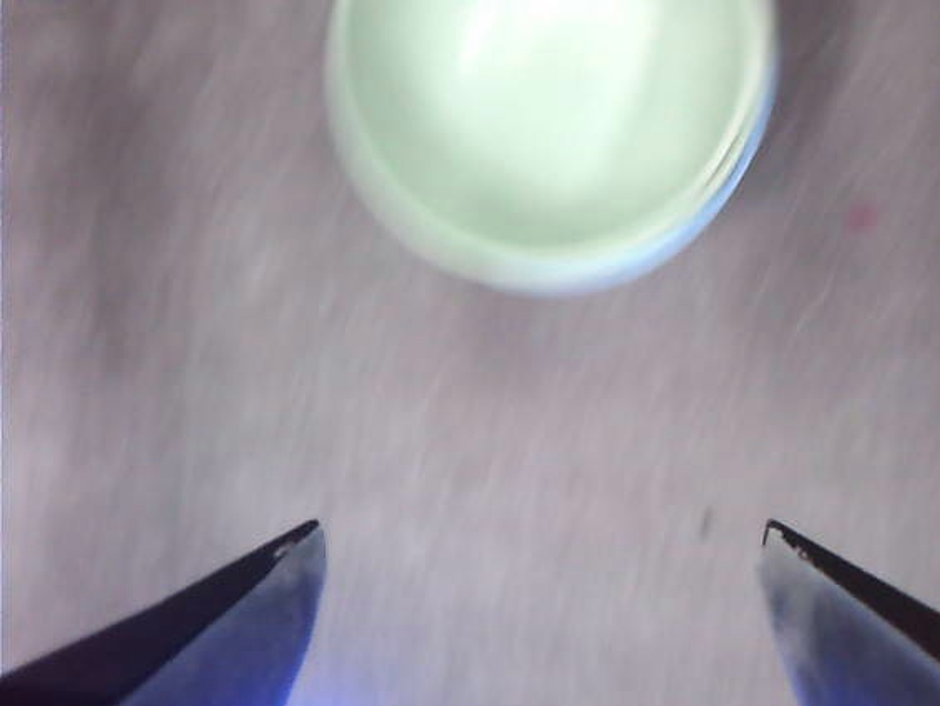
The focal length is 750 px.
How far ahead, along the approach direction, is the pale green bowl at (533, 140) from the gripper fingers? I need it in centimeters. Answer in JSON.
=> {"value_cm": 20.9}
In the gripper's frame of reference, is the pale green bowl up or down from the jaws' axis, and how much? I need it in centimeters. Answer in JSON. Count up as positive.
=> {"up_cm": 5.9}
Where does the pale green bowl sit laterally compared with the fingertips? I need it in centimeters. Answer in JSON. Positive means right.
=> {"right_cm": -0.4}
